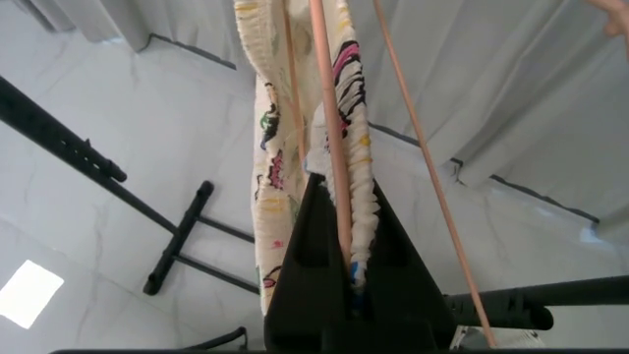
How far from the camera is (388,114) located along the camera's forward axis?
1182 millimetres

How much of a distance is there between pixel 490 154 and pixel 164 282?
112.0 cm

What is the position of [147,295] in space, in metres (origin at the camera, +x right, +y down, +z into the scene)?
(-0.521, 0.375, 0.999)

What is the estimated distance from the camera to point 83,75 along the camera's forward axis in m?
1.316

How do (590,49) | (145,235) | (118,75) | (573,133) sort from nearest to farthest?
(590,49)
(573,133)
(145,235)
(118,75)

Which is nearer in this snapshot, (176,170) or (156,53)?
(176,170)

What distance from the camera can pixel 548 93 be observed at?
782 millimetres

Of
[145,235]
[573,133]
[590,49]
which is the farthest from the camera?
[145,235]

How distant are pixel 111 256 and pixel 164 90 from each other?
672mm

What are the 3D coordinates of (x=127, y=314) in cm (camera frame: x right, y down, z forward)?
(-57.3, 42.5, 97.4)

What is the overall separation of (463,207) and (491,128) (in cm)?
31.6

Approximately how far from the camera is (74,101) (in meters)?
1.266

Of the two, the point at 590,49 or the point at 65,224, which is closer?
the point at 590,49

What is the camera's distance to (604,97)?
732mm

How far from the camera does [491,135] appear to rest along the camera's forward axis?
989 millimetres

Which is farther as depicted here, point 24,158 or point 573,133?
point 24,158

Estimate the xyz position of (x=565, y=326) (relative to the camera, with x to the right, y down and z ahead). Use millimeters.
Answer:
(812, 482, 1007)

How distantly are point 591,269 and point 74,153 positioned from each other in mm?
1516

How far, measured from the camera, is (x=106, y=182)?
636 millimetres

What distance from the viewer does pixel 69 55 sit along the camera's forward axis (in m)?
1.351

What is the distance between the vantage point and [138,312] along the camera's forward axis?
3.208 ft

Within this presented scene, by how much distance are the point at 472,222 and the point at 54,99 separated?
5.511 ft

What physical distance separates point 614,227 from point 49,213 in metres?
1.923
